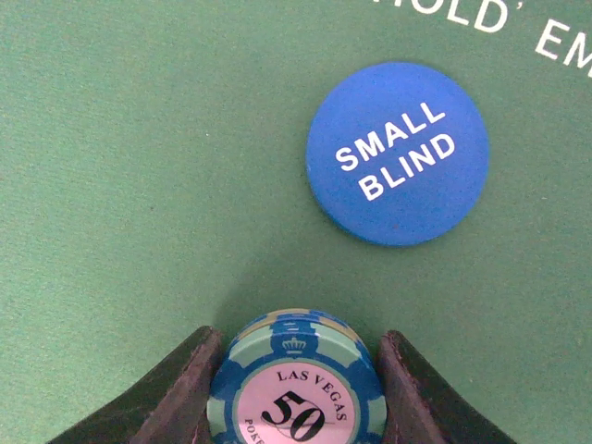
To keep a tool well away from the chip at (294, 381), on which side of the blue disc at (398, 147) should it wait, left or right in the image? right
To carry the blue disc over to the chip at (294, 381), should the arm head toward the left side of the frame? yes
